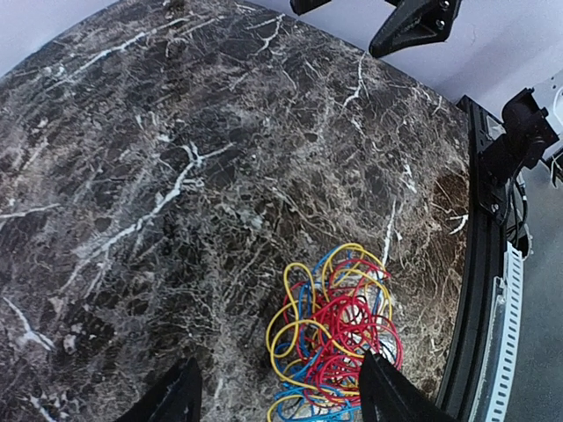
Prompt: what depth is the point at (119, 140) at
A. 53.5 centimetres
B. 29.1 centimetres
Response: B

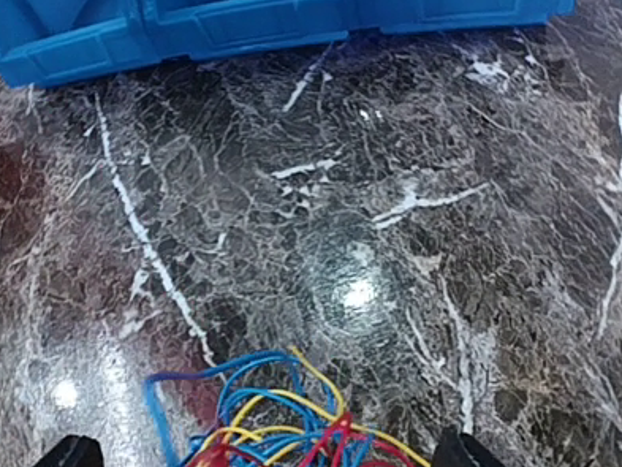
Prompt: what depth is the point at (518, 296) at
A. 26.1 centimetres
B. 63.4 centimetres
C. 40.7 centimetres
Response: A

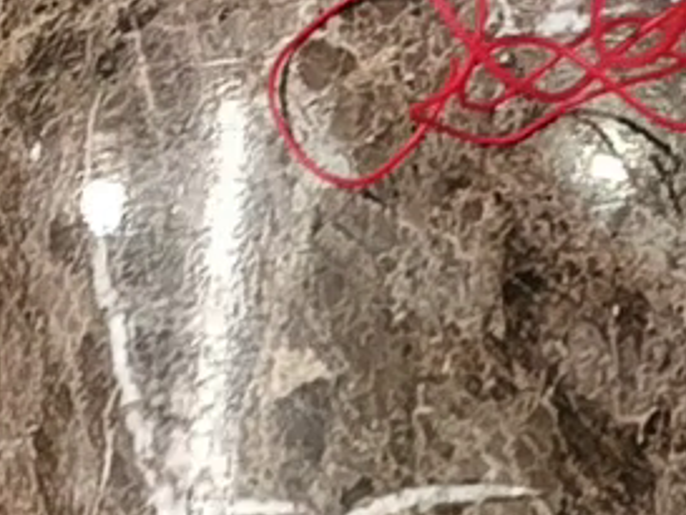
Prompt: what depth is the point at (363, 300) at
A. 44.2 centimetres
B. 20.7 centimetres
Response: B

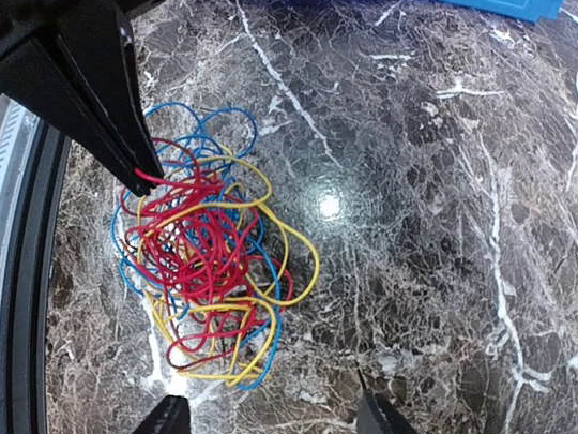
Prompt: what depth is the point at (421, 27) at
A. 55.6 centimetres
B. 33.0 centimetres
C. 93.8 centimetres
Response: B

